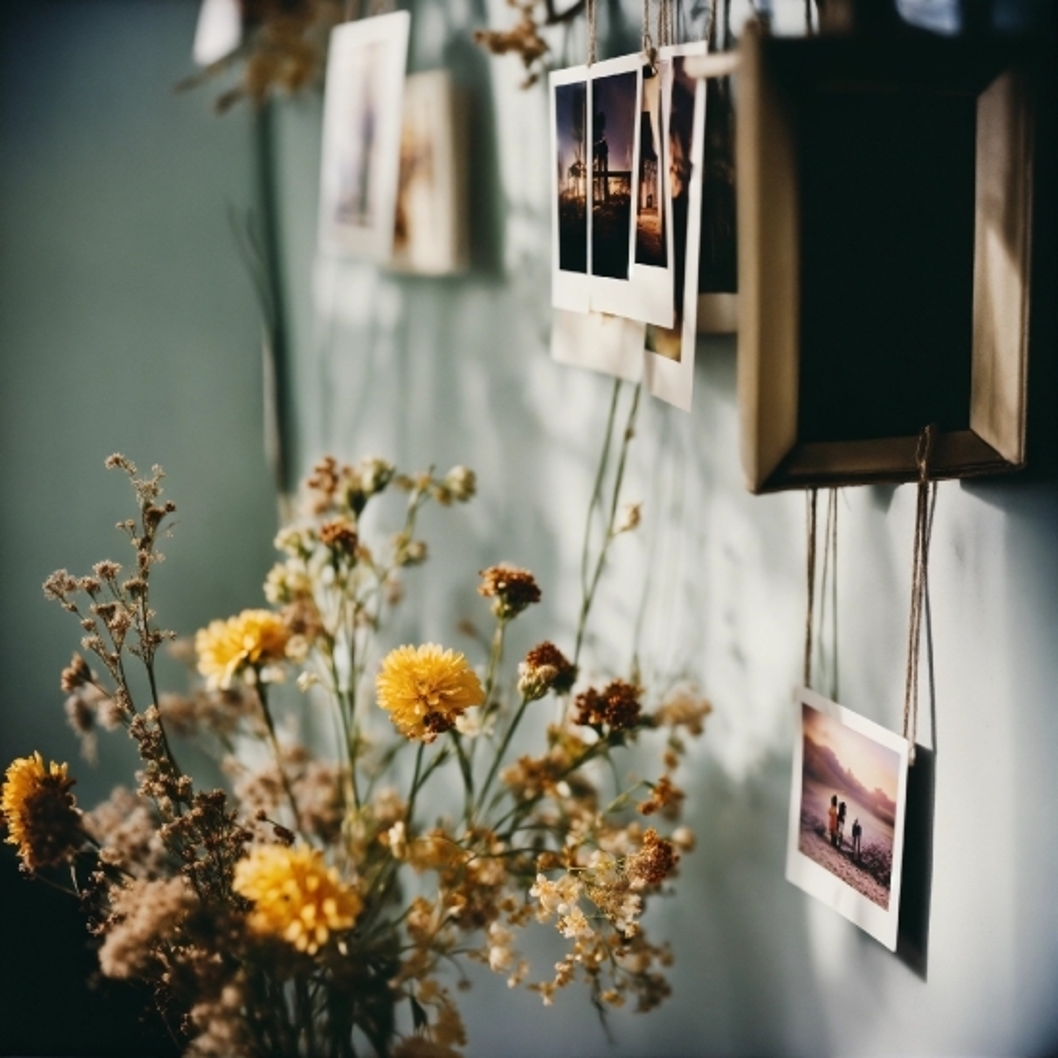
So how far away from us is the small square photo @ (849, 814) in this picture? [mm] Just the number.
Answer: 522
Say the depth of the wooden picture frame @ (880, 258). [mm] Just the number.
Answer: 455
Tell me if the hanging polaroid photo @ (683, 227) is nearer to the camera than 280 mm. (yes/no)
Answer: No.
